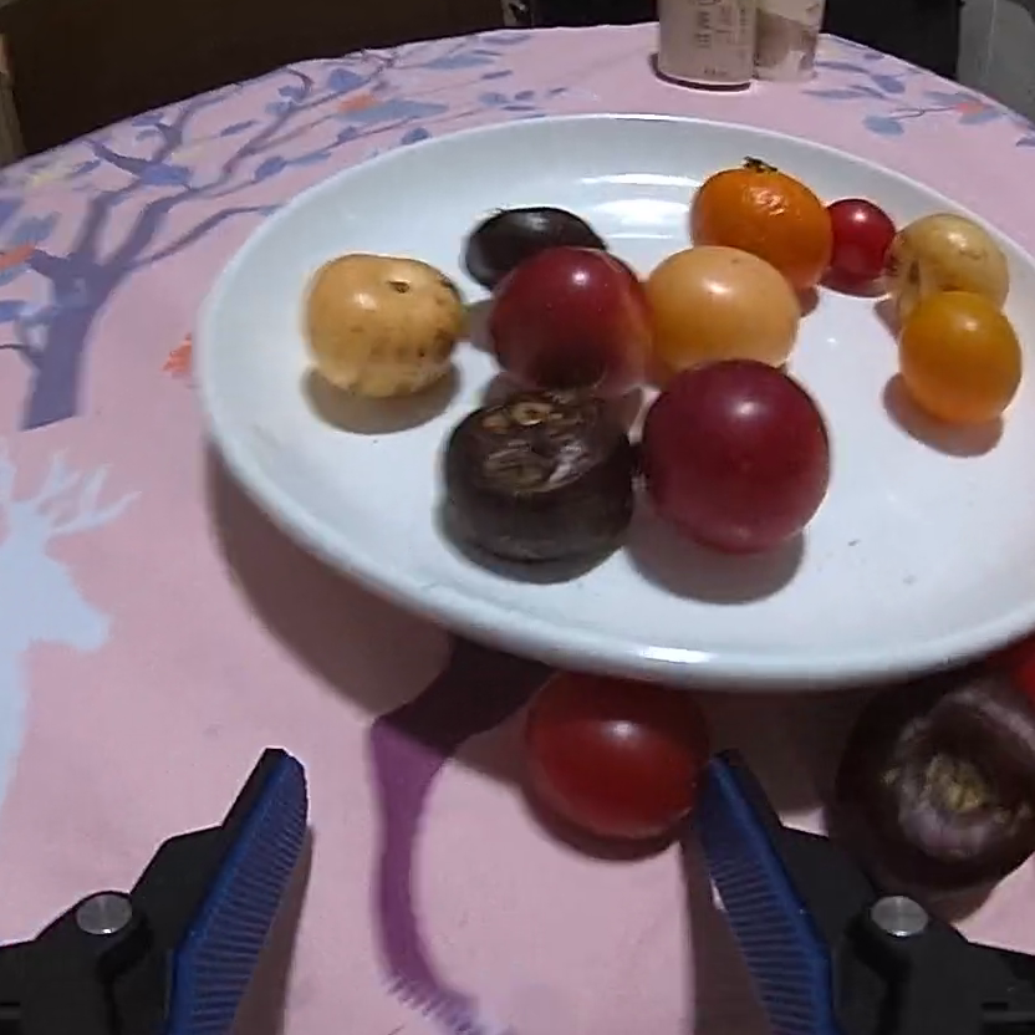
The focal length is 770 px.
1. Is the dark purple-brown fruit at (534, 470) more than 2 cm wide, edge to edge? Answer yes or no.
Yes
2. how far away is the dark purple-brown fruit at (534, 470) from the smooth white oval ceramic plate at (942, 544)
About 10 cm apart.
